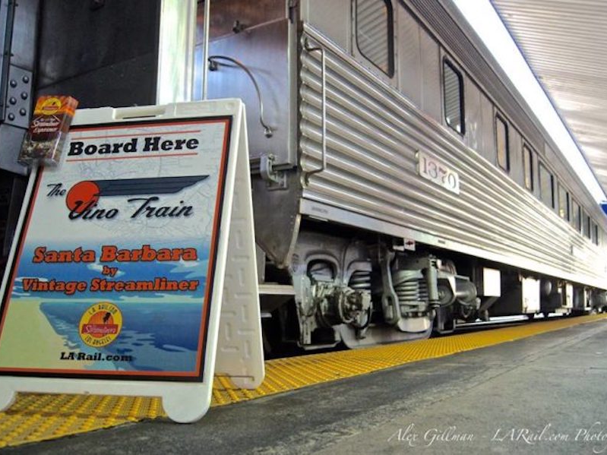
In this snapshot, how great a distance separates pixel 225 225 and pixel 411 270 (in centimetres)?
335

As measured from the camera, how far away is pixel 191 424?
5.64ft

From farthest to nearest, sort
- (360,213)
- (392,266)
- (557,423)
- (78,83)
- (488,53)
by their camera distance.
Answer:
1. (488,53)
2. (392,266)
3. (360,213)
4. (78,83)
5. (557,423)

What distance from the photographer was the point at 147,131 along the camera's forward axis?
6.68ft

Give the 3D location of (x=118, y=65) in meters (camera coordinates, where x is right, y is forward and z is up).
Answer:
(-0.93, 2.81, 0.81)

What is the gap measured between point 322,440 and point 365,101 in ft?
9.19

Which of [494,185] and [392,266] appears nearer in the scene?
[392,266]

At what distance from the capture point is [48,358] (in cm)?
177

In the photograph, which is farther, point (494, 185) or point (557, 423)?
point (494, 185)

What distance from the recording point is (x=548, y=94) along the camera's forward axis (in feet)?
39.9

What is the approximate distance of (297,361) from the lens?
3.24 metres

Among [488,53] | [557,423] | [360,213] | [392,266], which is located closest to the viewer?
[557,423]

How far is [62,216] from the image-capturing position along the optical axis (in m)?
1.96

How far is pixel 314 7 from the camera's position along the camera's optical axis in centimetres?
345

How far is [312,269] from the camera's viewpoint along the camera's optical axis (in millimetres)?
3888

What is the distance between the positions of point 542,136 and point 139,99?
8.42 m

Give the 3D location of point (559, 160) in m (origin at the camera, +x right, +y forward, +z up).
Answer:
(5.04, 10.98, 1.32)

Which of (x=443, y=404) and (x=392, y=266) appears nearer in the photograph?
(x=443, y=404)

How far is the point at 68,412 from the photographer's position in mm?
1877

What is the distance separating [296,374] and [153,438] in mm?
1272

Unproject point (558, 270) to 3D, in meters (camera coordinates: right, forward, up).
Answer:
(4.76, 10.39, -0.79)

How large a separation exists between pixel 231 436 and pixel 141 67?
1.83m

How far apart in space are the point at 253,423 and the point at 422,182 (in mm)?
3302
